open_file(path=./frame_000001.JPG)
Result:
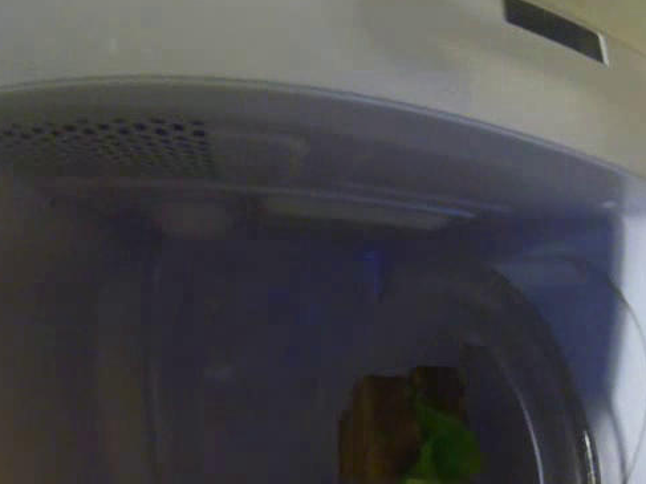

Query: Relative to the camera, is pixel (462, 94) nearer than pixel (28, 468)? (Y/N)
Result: Y
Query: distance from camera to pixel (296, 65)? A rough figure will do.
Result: 59 mm
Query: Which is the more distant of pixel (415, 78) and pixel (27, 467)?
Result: pixel (27, 467)
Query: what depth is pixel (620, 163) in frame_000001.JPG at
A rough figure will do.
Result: 67 mm
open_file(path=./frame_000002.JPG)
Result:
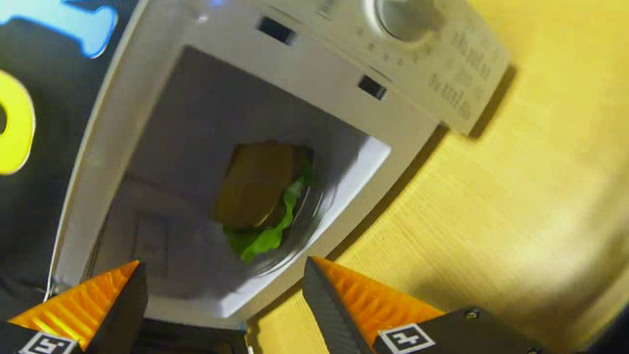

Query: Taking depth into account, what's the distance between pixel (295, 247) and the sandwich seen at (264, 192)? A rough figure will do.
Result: 65 mm
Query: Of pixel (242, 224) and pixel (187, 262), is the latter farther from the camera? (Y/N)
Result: Y
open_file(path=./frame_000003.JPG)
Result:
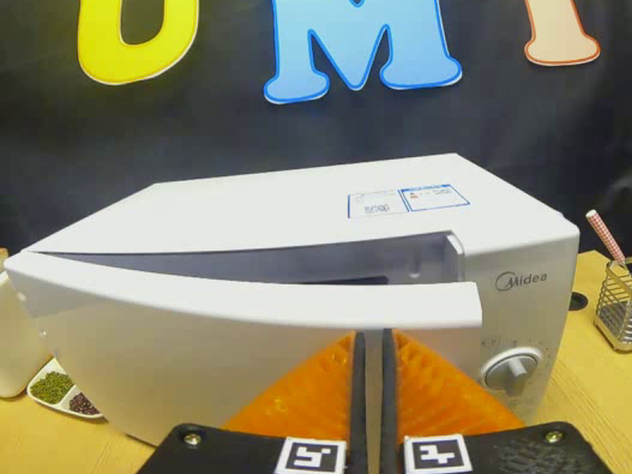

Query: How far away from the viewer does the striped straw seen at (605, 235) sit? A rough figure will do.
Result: 369 mm
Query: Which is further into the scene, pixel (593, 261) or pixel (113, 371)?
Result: pixel (593, 261)
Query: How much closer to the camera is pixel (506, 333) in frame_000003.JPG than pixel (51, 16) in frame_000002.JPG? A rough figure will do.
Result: 151 mm
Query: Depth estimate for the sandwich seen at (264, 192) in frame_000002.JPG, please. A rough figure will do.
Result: 278 mm
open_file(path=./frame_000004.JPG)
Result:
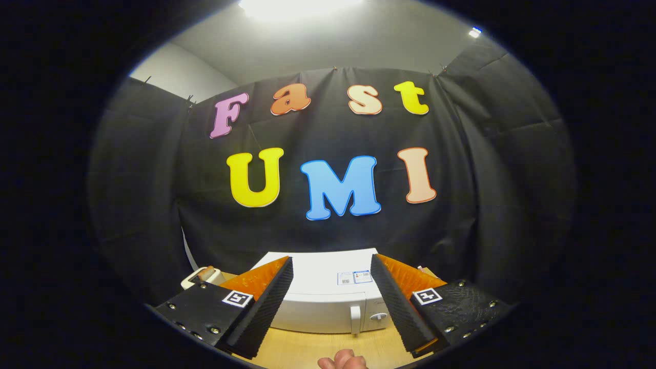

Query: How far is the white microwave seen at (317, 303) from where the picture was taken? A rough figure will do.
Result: 292 mm
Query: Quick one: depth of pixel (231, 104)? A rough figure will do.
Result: 763 mm
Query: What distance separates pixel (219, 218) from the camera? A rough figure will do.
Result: 710 mm
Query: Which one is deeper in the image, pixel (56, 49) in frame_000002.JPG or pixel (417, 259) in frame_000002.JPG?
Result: pixel (56, 49) in frame_000002.JPG
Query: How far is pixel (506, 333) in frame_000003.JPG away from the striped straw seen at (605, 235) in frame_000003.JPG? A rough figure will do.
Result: 280 mm
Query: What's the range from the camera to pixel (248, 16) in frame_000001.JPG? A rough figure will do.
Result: 57 mm
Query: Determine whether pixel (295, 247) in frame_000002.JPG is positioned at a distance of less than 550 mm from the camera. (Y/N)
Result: Y
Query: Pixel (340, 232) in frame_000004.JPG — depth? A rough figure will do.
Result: 712 mm
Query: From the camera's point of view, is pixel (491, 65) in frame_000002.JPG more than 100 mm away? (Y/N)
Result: Y
